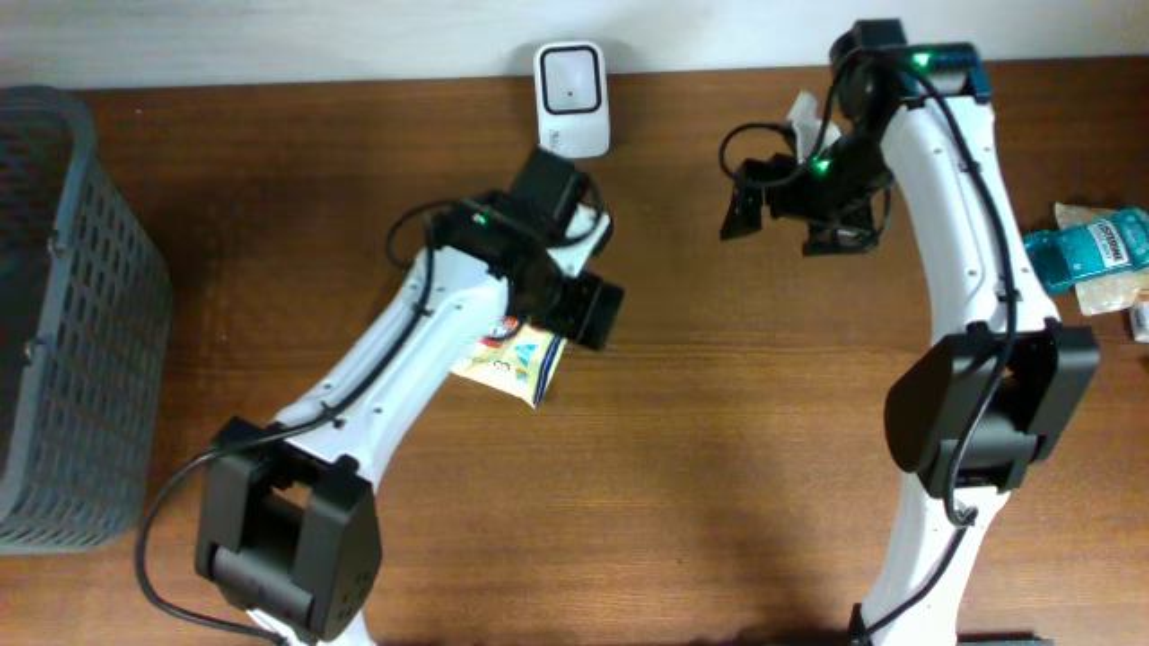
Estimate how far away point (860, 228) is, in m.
0.749
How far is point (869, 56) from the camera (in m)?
0.616
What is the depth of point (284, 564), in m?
0.469
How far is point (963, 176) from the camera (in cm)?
54.5
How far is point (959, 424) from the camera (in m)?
0.518
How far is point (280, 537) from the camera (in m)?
0.477
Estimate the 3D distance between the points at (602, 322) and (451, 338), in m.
0.249
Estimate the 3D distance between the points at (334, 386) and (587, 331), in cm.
31.5
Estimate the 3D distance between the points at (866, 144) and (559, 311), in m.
0.292
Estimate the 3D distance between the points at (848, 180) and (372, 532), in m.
0.475
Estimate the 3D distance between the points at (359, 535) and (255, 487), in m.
0.084
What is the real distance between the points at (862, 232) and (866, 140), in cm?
11.4
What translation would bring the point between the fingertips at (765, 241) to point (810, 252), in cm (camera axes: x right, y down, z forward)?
4.7, 1.1, 0.4
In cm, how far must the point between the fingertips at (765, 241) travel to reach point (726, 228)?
5.4
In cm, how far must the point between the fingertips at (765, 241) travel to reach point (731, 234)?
6.3
